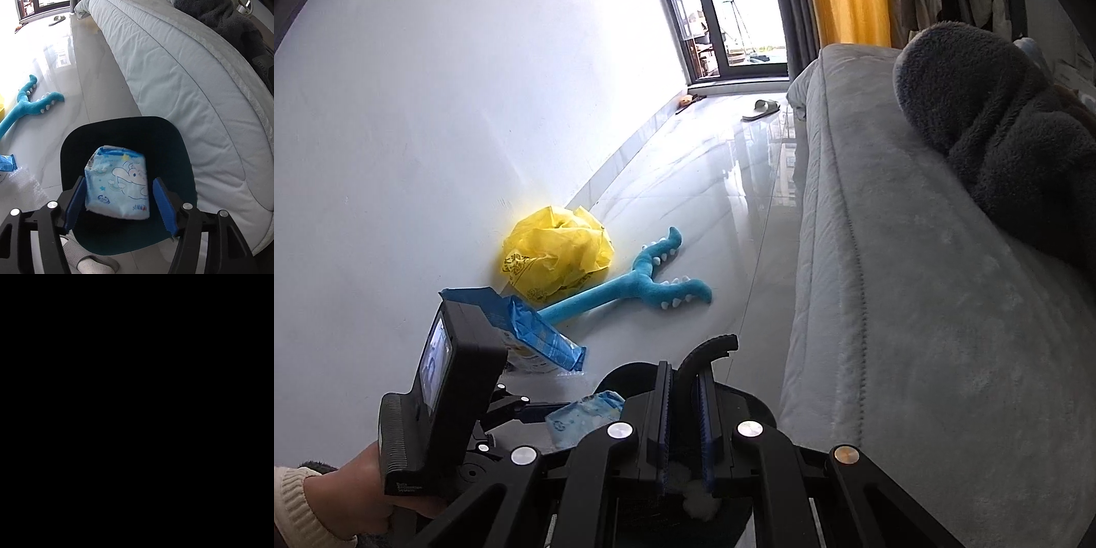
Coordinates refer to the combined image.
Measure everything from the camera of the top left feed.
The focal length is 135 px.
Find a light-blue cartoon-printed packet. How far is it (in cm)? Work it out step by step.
Pixel: (120, 183)
Edge pixels: (86, 183), (147, 182)
Span in the image = sqrt((147 - 86)**2 + (183 - 182)**2) = 61 px
Actual span ~ 5.1 cm
Distance = focal length * actual span / span in the image = 135 * 5.1 / 61 = 11.3 cm
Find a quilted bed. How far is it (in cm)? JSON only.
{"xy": [185, 87], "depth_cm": 18.8}
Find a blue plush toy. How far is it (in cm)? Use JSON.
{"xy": [28, 104], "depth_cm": 46.3}
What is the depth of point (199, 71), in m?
0.16
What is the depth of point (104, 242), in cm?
17.3
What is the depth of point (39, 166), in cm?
43.9
